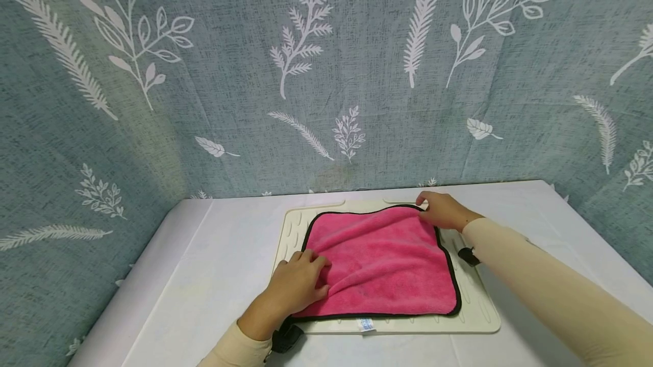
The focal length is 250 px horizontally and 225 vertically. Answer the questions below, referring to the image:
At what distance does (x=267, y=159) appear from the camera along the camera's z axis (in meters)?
0.613

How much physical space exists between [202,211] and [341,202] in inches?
14.71

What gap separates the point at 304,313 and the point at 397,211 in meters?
0.295

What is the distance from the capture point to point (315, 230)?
57.0 cm

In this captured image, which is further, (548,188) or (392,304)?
(548,188)

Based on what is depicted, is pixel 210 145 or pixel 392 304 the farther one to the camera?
pixel 210 145

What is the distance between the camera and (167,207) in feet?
2.179

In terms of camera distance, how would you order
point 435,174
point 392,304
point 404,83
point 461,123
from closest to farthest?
point 392,304
point 404,83
point 461,123
point 435,174

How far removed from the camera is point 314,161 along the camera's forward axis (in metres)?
0.620

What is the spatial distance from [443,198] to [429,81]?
26.1 centimetres

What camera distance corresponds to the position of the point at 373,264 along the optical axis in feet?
1.576

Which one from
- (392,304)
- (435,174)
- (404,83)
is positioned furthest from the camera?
(435,174)

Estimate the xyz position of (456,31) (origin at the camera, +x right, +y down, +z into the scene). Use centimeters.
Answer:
(21.8, -30.1, 44.2)

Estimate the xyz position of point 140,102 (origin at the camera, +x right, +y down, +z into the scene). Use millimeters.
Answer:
(-404, -188, 514)

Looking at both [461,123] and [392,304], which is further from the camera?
[461,123]

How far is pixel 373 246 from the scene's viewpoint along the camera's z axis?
1.711 ft

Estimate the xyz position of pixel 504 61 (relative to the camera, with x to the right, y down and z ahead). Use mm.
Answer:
(329, -261, 478)

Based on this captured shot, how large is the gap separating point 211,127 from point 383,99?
0.386 metres

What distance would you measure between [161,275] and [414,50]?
2.364ft

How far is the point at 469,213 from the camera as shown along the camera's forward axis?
0.429m

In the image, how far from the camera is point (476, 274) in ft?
1.513

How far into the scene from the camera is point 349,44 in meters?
0.449

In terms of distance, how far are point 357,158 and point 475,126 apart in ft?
0.906
